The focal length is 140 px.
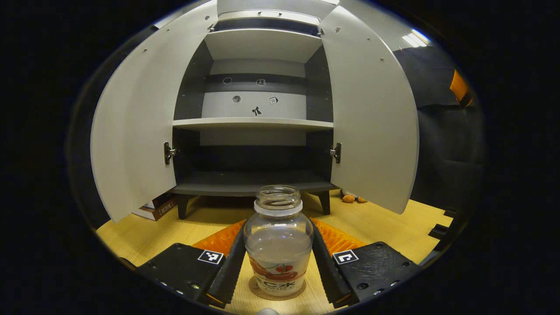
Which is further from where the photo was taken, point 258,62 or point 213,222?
point 258,62

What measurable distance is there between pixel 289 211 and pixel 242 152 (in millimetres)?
506

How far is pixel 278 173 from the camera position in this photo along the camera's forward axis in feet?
1.718

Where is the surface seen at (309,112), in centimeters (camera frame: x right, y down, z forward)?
(11.5, -23.8, 58.6)

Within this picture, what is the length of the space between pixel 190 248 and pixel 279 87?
681 millimetres

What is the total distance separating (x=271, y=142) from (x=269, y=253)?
53.3 cm

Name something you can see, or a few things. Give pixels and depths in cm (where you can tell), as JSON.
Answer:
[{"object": "bench", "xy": [140, 236]}, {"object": "open-necked bottle", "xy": [278, 245], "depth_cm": 9.0}, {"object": "round coaster", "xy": [279, 298]}]

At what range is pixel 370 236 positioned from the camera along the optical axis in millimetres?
287

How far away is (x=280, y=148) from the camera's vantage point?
60.9 centimetres

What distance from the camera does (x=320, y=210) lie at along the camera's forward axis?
463 mm

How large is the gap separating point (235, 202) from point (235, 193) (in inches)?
7.78

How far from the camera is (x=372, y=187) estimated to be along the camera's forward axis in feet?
0.819

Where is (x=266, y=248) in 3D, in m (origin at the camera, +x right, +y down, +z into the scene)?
(-0.013, 0.079, 0.090)

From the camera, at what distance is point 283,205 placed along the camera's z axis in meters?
0.108

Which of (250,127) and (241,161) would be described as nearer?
(250,127)

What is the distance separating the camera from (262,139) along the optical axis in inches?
22.88

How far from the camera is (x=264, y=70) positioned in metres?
0.537
